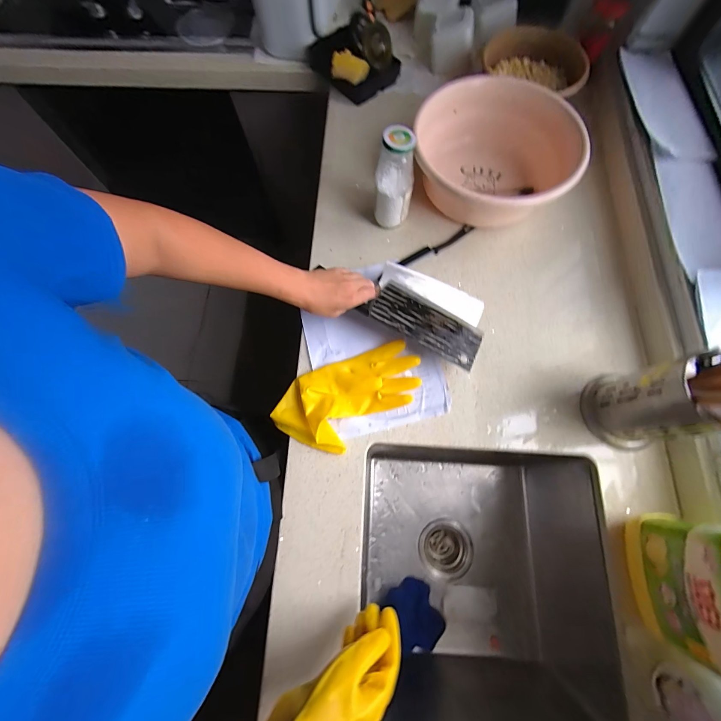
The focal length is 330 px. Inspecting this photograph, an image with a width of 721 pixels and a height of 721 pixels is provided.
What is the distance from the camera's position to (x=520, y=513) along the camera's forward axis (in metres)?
0.703

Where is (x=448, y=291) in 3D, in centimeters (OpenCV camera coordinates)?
(15.2, -11.8, 56.2)

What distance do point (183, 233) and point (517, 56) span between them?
2.876 feet

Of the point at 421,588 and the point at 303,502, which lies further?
the point at 421,588

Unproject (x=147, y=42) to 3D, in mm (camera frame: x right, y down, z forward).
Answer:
(-529, -790, 812)

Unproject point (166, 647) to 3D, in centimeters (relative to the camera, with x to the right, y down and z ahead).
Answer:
(-10.6, 15.7, 17.9)

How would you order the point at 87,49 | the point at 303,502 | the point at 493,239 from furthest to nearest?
the point at 87,49 → the point at 493,239 → the point at 303,502

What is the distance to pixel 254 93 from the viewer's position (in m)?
0.846

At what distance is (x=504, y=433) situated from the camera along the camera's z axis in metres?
0.522

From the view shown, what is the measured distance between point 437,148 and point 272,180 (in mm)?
643

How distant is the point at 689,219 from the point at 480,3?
27.54 inches

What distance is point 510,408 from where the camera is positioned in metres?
0.536

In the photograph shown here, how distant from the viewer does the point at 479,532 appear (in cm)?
70.3

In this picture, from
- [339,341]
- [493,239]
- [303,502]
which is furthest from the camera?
[493,239]

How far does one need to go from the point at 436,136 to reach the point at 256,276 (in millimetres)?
515

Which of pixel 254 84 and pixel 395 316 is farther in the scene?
pixel 254 84

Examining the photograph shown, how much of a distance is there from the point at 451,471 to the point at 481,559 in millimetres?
186

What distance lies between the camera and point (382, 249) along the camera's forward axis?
24.65 inches

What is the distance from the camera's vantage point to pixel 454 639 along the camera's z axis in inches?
24.09

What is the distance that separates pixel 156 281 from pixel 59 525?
45.46 inches

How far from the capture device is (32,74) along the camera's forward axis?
0.866m

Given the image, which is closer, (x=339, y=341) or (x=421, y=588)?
(x=339, y=341)

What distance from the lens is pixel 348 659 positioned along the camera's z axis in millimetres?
331
